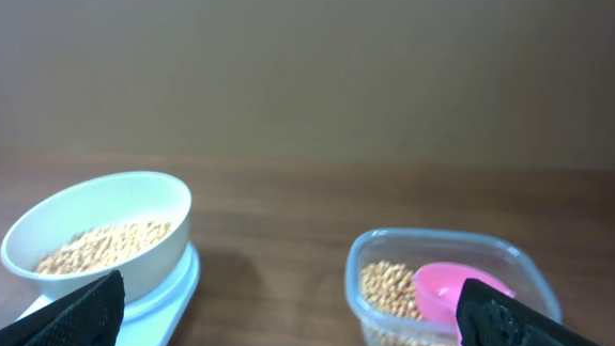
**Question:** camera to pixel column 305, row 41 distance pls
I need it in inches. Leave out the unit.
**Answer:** 22.0

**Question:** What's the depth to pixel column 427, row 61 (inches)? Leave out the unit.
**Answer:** 21.9

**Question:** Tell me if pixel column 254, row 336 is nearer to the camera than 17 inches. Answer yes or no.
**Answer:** Yes.

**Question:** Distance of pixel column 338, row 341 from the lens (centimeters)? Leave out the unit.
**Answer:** 32.7

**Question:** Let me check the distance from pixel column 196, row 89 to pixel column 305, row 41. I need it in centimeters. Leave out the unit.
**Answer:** 21.6

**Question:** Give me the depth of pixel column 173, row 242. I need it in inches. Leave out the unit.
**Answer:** 12.4

